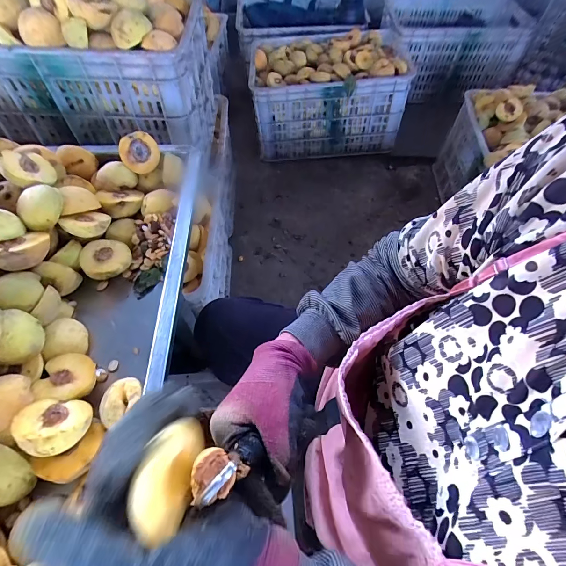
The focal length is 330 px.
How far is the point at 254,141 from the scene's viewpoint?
3.787 feet

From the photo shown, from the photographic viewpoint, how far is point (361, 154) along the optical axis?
1.25 metres

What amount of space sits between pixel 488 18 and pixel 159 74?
1.40m

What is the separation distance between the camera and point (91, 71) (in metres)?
0.57

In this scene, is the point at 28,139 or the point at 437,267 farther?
the point at 28,139

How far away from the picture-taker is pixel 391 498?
218mm

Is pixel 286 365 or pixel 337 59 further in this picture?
pixel 337 59

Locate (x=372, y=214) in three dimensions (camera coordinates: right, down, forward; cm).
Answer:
(30.5, -23.6, 111.5)

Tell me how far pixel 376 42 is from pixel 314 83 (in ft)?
1.59

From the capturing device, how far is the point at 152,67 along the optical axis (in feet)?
1.86

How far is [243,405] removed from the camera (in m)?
0.27

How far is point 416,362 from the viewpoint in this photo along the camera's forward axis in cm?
25.8

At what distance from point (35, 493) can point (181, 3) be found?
0.84m

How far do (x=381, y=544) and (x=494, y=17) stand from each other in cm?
177.5

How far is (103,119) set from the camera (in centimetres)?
65.6

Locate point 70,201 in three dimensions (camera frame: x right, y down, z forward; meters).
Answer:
(-0.305, -0.117, 0.467)

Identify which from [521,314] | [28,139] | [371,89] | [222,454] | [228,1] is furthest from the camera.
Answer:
[228,1]

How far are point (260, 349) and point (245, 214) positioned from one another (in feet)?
2.78

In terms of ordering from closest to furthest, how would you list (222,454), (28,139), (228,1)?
(222,454) < (28,139) < (228,1)

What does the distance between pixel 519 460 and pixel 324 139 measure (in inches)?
47.04

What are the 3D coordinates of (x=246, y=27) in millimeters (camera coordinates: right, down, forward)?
(-128, -893, 1138)

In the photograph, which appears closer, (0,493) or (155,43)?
(0,493)

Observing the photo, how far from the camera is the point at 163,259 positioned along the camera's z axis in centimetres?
48.6
